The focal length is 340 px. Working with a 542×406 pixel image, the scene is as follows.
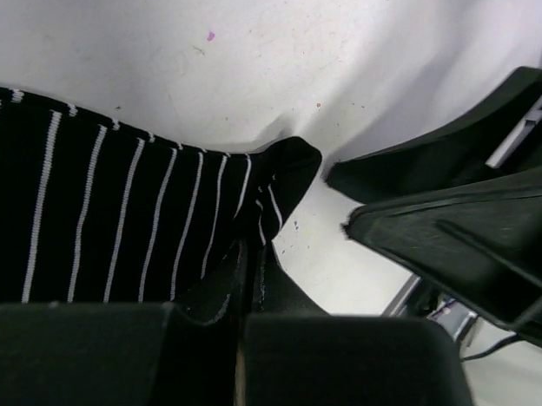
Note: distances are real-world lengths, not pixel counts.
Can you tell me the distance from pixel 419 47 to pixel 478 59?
0.367 ft

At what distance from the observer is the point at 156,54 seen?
4.15 inches

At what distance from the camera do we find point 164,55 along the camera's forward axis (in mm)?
107

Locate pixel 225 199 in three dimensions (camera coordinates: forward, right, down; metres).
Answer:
(0.137, -0.018, -0.001)

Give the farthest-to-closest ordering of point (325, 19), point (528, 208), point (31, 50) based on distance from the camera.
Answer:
point (325, 19) → point (528, 208) → point (31, 50)

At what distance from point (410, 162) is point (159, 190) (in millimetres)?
129

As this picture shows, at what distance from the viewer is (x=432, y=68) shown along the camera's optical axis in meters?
0.236

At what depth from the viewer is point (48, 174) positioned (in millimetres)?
89

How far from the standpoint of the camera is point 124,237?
0.110 m

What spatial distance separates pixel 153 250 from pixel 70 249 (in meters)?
0.027

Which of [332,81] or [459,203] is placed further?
[332,81]

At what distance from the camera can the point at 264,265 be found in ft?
0.351

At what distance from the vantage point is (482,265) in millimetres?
143

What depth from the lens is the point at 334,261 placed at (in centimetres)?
22.8

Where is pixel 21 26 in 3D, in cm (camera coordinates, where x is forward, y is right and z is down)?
(8.1, -6.0, -4.3)

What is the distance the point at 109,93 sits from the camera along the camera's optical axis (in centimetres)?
10.0

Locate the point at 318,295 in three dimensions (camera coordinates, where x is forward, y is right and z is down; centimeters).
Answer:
(22.7, 3.2, 6.2)

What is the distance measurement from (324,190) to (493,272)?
8.9 centimetres

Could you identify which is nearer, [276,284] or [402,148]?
[276,284]

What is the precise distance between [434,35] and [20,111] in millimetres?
237

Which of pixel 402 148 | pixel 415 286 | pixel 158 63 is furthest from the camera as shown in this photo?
pixel 415 286

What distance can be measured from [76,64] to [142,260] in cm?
6.4

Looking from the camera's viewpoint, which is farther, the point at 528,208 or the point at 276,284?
the point at 528,208
